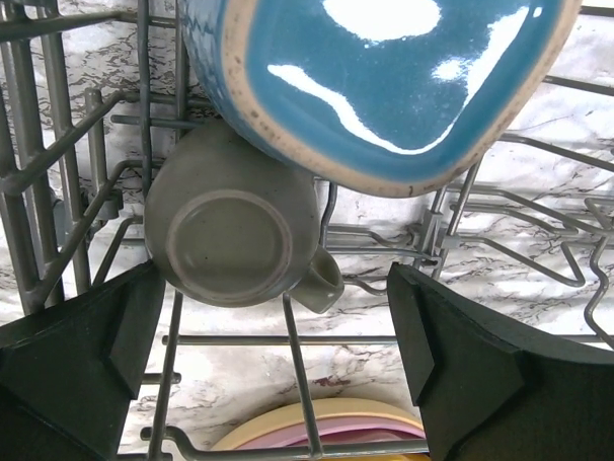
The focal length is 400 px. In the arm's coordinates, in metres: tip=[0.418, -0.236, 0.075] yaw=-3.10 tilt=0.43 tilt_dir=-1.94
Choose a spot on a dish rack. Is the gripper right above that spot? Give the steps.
Dish rack: pixel (43, 223)
Going straight down, the gripper lands at: (275, 273)
Error right in the picture ~ -0.060 m
Error up in the picture ~ 0.041 m
Picture right, in the arm's axes = (cos(yaw), sin(yaw)) = (cos(-3.10), sin(-3.10)) = (-0.999, -0.042)
Picture up, in the arm's axes = (-sin(yaw), cos(yaw)) = (0.042, -0.999)
Move = error right * picture right + error up * picture up = -0.060 * (-0.999, -0.042) + 0.041 * (0.042, -0.999) = (0.062, -0.038) m
New position = tip + move = (0.418, -0.236) + (0.062, -0.038) = (0.480, -0.274) m
Length of the move = sqrt(0.062**2 + (-0.038)**2) = 0.073 m
Lined up (within 0.02 m)? 0.073 >= 0.02, so no
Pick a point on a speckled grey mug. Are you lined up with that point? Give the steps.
Speckled grey mug: pixel (232, 215)
Going straight down, the gripper lands at: (275, 273)
Error right in the picture ~ -0.014 m
Error up in the picture ~ 0.034 m
Picture right, in the arm's axes = (cos(yaw), sin(yaw)) = (cos(-3.10), sin(-3.10)) = (-0.999, -0.042)
Picture up, in the arm's axes = (-sin(yaw), cos(yaw)) = (0.042, -0.999)
Move = error right * picture right + error up * picture up = -0.014 * (-0.999, -0.042) + 0.034 * (0.042, -0.999) = (0.015, -0.033) m
New position = tip + move = (0.418, -0.236) + (0.015, -0.033) = (0.433, -0.269) m
Length of the move = sqrt(0.015**2 + (-0.033)**2) = 0.036 m
Lined up (within 0.02 m)? 0.036 >= 0.02, so no
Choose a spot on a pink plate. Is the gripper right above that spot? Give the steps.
Pink plate: pixel (293, 435)
Going straight down, the gripper lands at: (275, 273)
Error right in the picture ~ 0.011 m
Error up in the picture ~ -0.132 m
Picture right, in the arm's axes = (cos(yaw), sin(yaw)) = (cos(-3.10), sin(-3.10)) = (-0.999, -0.042)
Picture up, in the arm's axes = (-sin(yaw), cos(yaw)) = (0.042, -0.999)
Move = error right * picture right + error up * picture up = 0.011 * (-0.999, -0.042) + (-0.132) * (0.042, -0.999) = (-0.017, 0.131) m
New position = tip + move = (0.418, -0.236) + (-0.017, 0.131) = (0.401, -0.105) m
Length of the move = sqrt((-0.017)**2 + 0.131**2) = 0.132 m
Lined up (within 0.02 m)? 0.132 >= 0.02, so no
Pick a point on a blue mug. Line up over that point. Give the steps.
Blue mug: pixel (376, 81)
Going straight down, the gripper lands at: (275, 273)
Error right in the picture ~ 0.008 m
Error up in the picture ~ 0.077 m
Picture right, in the arm's axes = (cos(yaw), sin(yaw)) = (cos(-3.10), sin(-3.10)) = (-0.999, -0.042)
Picture up, in the arm's axes = (-sin(yaw), cos(yaw)) = (0.042, -0.999)
Move = error right * picture right + error up * picture up = 0.008 * (-0.999, -0.042) + 0.077 * (0.042, -0.999) = (-0.005, -0.077) m
New position = tip + move = (0.418, -0.236) + (-0.005, -0.077) = (0.413, -0.313) m
Length of the move = sqrt((-0.005)**2 + (-0.077)**2) = 0.077 m
Already lined up (within 0.02 m)? 0.077 >= 0.02, so no
